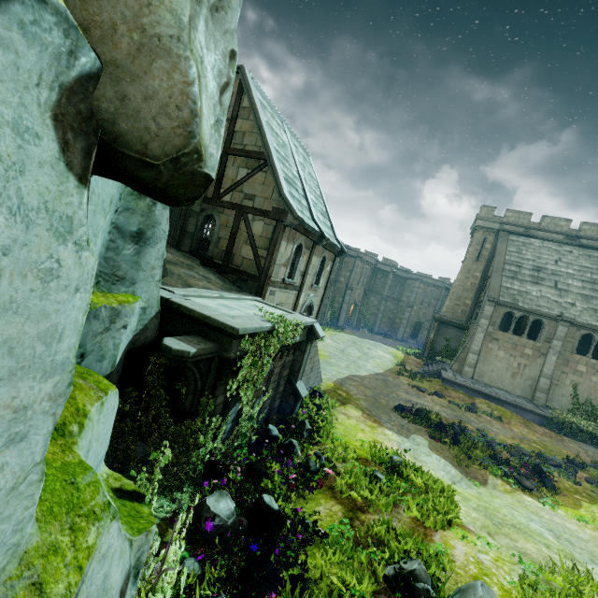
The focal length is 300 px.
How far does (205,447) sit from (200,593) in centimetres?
323

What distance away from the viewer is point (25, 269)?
6.40 feet

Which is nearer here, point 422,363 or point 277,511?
point 277,511

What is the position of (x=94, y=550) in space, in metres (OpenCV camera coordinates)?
(-1.89, 2.34, 2.77)

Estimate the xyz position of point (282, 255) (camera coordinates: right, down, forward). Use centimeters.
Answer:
(-74, -197, 1356)

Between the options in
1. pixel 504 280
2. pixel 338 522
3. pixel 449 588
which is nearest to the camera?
pixel 449 588

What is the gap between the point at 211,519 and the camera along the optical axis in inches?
214

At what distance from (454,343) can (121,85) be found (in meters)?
32.9

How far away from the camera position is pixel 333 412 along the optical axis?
12.6 m

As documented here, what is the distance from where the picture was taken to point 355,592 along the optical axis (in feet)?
15.5

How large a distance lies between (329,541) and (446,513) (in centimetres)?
301

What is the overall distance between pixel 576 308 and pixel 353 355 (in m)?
17.3

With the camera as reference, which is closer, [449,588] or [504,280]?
[449,588]

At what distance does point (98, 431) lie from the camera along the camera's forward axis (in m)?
4.01

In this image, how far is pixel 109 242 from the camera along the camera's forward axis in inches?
231

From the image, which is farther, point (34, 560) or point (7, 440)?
point (34, 560)

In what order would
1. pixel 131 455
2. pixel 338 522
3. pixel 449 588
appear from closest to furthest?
1. pixel 449 588
2. pixel 338 522
3. pixel 131 455

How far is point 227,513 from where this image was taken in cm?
573

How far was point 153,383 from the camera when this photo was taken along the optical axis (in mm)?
6836

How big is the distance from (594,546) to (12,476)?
1314 centimetres

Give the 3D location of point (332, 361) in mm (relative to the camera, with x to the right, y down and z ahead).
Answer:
(2368, 4435, 21344)

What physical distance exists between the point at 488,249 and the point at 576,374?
13.0 m

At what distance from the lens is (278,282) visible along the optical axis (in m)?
14.0
